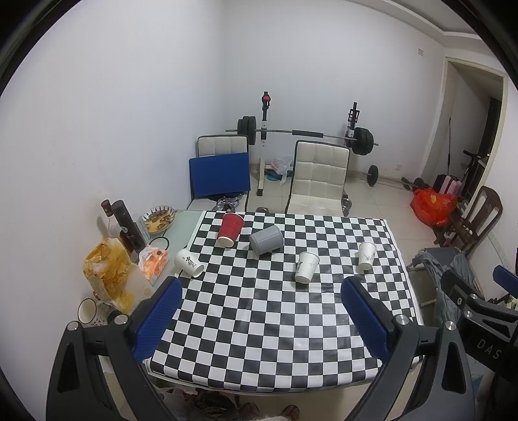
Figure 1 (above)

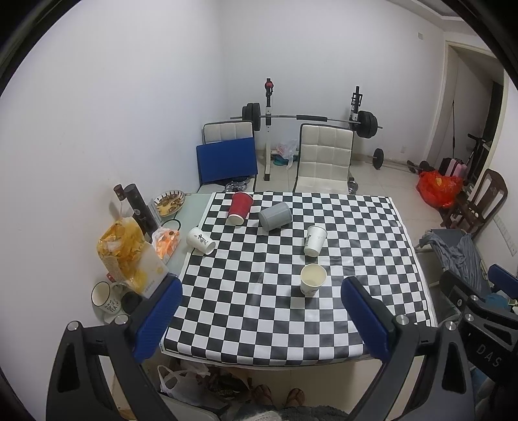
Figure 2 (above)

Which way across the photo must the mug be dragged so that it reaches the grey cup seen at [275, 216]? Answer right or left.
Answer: right
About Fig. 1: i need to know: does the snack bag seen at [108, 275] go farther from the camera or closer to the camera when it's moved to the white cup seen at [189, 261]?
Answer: farther
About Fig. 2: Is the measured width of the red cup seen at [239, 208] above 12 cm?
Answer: nope
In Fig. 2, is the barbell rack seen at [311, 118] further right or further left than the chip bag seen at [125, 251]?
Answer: right
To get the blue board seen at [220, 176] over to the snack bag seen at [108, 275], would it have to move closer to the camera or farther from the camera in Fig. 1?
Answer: closer
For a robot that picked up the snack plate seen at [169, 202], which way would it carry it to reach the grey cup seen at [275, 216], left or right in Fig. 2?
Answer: right
